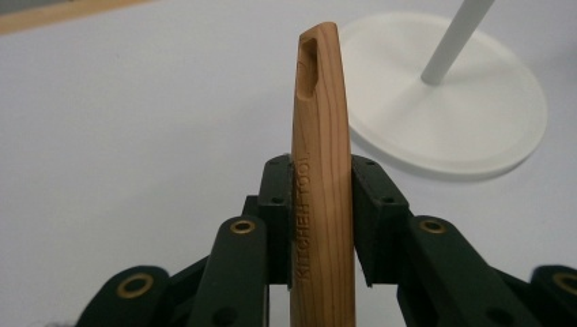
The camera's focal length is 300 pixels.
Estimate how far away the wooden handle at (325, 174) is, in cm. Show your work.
Real size ≈ 1.7 cm
Opposite edges: (294, 174), (350, 174)
Apparent size = 350 - 294 = 56 px
Depth = focal length · real size / apparent size = 300 · 1.7 / 56 = 9.1 cm
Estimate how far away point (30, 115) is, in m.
0.254
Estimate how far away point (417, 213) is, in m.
0.219
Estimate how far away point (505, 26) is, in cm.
34.4
